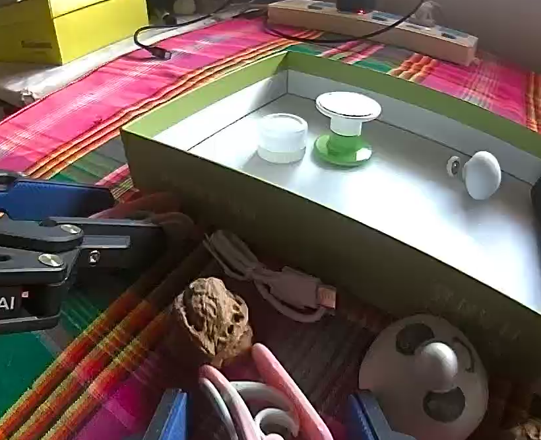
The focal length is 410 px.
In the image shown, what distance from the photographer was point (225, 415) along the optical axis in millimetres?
102

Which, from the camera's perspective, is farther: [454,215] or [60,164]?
[60,164]

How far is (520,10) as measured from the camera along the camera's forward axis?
422 mm

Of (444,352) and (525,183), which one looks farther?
(525,183)

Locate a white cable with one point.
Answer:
[274,285]

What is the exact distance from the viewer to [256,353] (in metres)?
0.117

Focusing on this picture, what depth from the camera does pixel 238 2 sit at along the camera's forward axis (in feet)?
1.872

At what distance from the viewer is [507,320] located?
0.107 meters

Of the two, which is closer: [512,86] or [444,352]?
[444,352]

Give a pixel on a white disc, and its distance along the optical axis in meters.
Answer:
(426,380), 0.103 meters

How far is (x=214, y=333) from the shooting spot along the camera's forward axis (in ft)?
0.378

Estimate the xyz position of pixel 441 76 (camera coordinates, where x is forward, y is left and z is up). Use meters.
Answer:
(0.349, -0.161, 0.143)

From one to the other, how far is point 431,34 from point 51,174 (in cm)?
39.4

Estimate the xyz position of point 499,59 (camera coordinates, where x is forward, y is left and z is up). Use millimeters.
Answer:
(442, -293, 223)

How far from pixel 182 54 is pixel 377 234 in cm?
32.9

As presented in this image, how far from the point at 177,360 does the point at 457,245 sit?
0.130 meters

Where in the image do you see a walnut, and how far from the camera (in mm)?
(212, 321), 116 mm

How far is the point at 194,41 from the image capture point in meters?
0.418

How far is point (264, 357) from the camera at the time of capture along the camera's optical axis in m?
0.114

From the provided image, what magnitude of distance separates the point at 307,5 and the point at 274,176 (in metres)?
0.365
